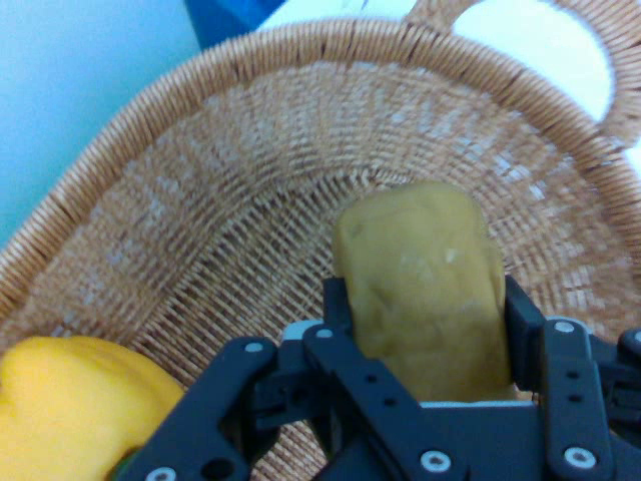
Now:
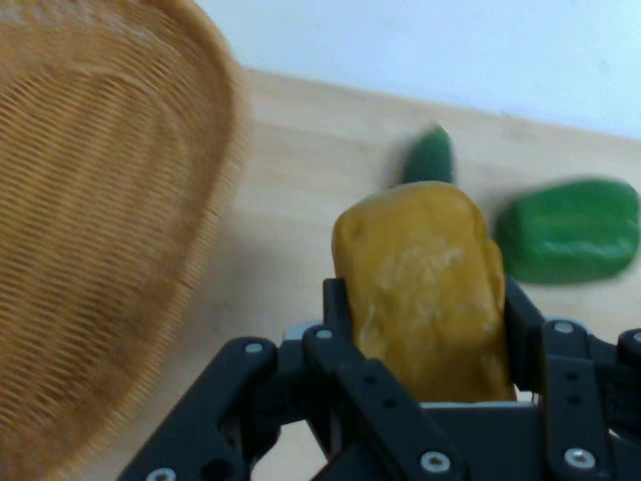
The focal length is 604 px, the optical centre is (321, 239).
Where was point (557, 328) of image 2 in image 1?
on the gripper
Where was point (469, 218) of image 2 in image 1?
moved
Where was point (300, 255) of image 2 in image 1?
out of view
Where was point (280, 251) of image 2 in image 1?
out of view
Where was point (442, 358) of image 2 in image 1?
moved
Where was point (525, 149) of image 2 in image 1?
out of view
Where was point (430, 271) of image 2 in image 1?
moved
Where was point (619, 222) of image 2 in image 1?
out of view
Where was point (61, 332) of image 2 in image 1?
out of view
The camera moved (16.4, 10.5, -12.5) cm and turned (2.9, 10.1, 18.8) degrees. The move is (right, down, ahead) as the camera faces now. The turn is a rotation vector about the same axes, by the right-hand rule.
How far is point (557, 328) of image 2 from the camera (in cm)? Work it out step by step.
In image 1: it moves with the camera, so can't triangulate
Depth ≈ 14.7 cm
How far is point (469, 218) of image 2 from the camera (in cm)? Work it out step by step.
In image 1: it moved, so can't triangulate
Depth ≈ 17.9 cm
